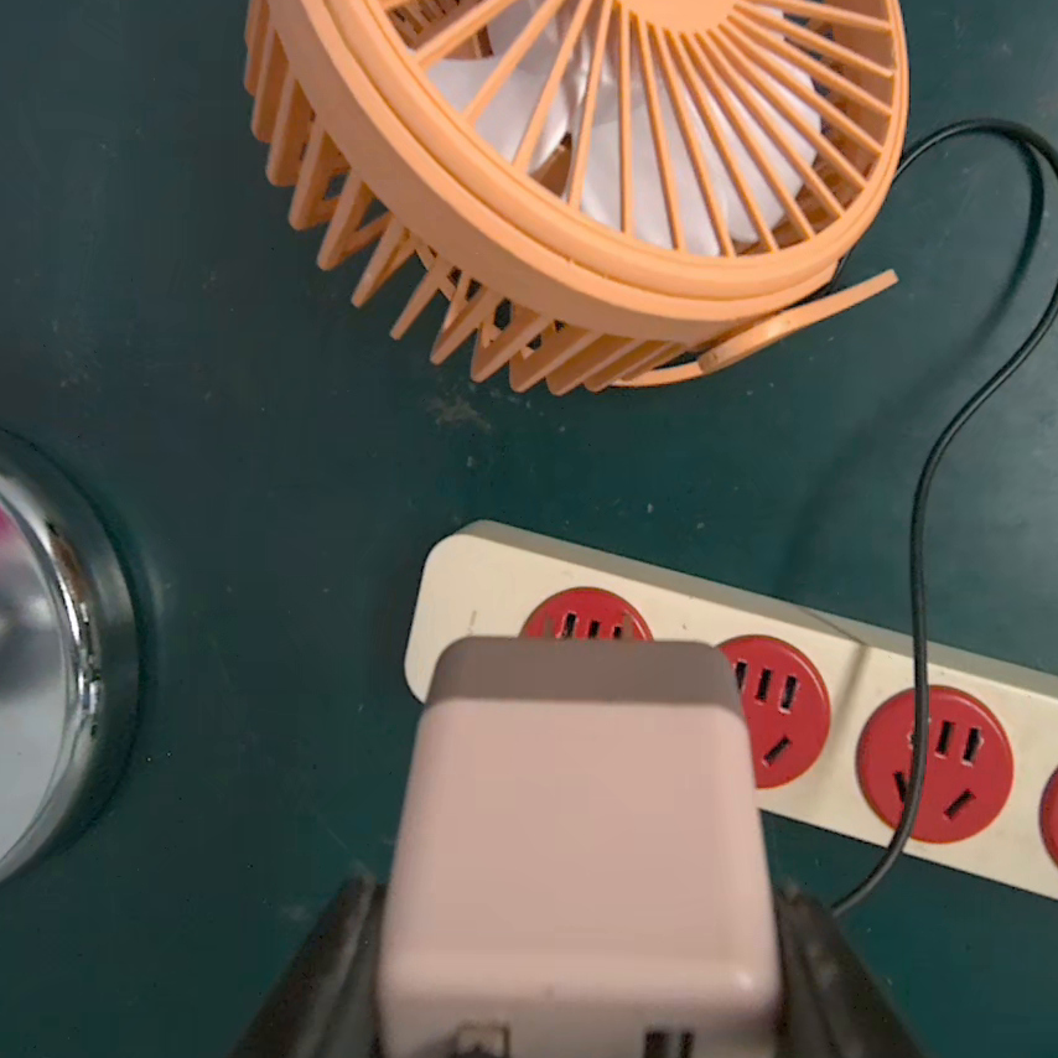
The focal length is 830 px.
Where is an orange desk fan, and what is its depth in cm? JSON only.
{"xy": [582, 61], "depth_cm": 14.1}
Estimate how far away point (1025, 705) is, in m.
0.204
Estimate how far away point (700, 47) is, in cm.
15.0
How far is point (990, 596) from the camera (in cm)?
23.1
